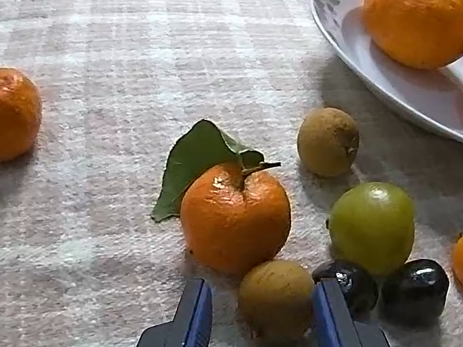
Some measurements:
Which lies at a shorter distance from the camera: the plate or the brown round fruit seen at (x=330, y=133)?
brown round fruit

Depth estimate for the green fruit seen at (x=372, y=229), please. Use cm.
14.6

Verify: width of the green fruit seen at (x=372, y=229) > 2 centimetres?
Yes.

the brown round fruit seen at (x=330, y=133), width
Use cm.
2.7

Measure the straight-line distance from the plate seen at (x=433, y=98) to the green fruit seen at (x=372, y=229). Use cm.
13.8

